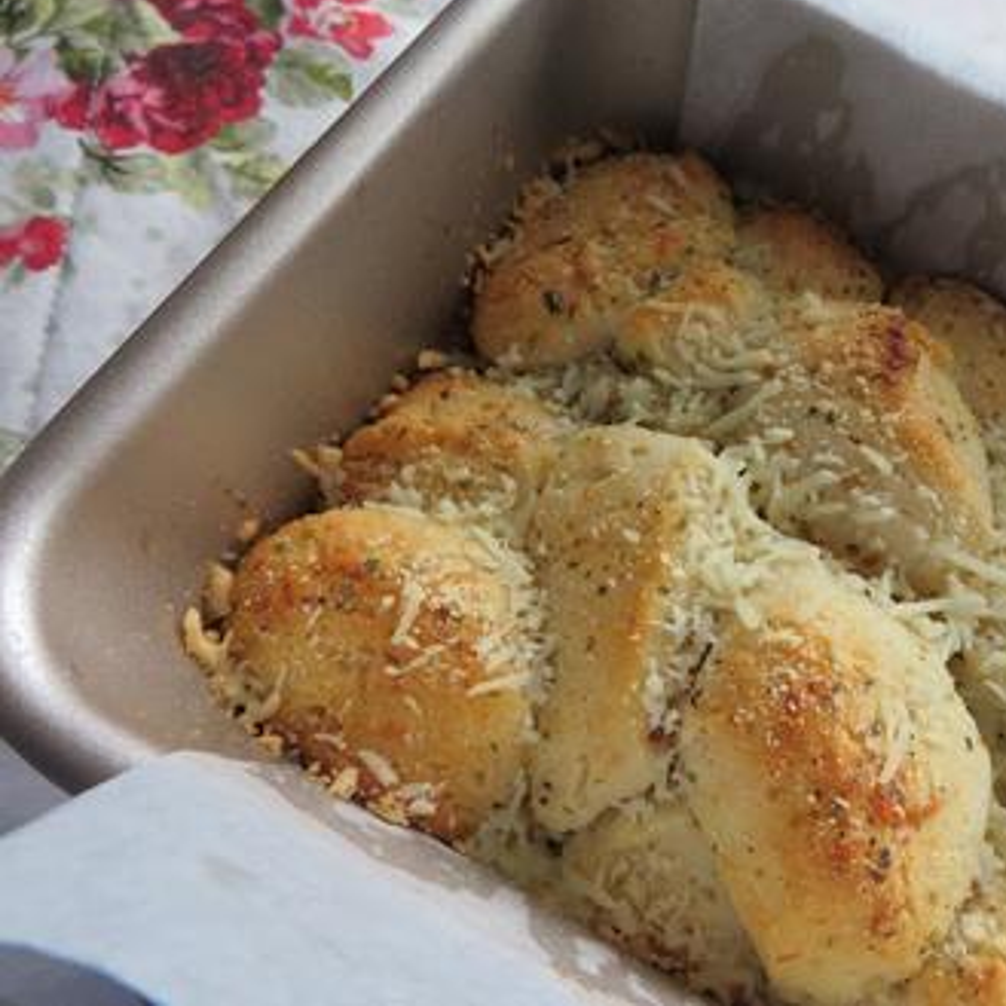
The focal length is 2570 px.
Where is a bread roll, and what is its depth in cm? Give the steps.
Location: (836, 790)
Edge pixels: (799, 573), (866, 998)
Size in pixels = √((866 - 799)² + (998 - 573)²) = 430 px
Physical size ≈ 6.3 cm
Distance = focal length · physical size / size in pixels = 2570 · 6.3 / 430 = 37.7 cm
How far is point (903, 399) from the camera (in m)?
0.416
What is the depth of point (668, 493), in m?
0.397
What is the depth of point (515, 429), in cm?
42.1
